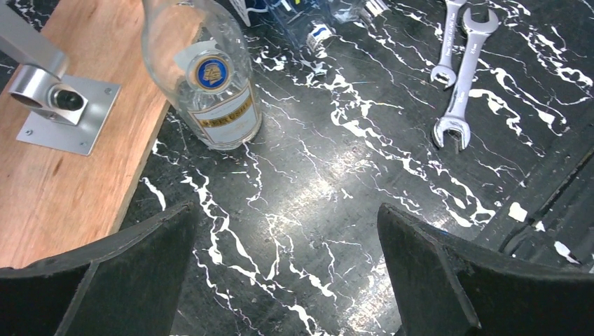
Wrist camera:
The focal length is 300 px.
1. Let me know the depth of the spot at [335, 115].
38.0cm.
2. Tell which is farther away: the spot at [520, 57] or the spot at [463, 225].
The spot at [520, 57].
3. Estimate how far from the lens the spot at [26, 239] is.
32.9cm.
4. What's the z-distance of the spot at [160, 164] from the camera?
36.6cm.
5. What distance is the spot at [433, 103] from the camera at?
38.0cm.
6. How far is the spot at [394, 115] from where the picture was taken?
37.7cm.
